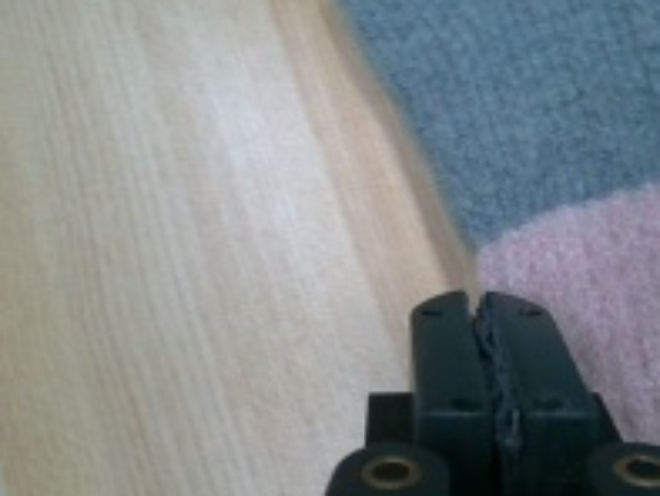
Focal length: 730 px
### Say whether the point at (614, 457) sits closer to the lens than the point at (125, 366) does. Answer yes or no.
yes

### Are the camera and the point at (296, 236) separated by more than 25 cm? Answer yes or no.
no

### Which one is less deep in the scene, the point at (474, 363) or the point at (303, 279)? Answer in a sentence.
The point at (474, 363) is in front.

### In this image, is the point at (293, 229) over 20 cm away from the camera? Answer yes or no.
no

### Check whether the distance from the camera to the point at (423, 350) is below 6 cm. Answer yes or no.
no

